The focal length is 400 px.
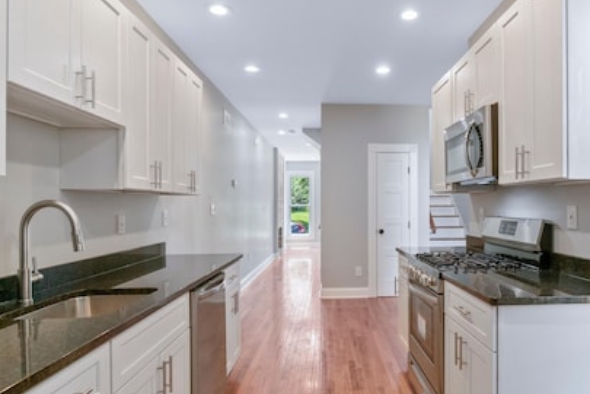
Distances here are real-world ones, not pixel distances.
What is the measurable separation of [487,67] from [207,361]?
232 cm

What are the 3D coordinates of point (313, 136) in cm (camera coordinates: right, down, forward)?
(39, -109, 732)

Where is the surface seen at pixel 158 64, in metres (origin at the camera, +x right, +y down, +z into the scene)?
(-0.80, -0.79, 2.59)

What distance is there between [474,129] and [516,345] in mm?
1294

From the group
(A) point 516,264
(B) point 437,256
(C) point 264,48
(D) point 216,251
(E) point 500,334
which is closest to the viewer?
(E) point 500,334

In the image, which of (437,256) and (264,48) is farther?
(264,48)

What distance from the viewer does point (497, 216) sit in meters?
2.76

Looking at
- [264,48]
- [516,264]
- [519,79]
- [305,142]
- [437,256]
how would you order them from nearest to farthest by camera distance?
[519,79] < [516,264] < [437,256] < [264,48] < [305,142]

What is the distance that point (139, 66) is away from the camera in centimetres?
236

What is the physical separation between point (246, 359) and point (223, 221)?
2225 mm

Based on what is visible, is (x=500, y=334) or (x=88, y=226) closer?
(x=500, y=334)

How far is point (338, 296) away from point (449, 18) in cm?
372

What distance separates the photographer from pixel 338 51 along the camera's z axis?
3.65 m

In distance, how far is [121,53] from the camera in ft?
7.19

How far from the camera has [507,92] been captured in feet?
6.49

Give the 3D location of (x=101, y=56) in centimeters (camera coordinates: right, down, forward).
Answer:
(-86, -64, 202)

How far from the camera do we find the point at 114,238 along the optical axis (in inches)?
108

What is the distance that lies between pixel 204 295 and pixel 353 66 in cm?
273

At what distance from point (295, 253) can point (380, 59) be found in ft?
23.8

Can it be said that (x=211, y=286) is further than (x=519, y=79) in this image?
Yes

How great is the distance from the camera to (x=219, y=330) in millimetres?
2555

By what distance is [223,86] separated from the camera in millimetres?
4936

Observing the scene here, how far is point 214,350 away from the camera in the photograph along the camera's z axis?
96.7 inches
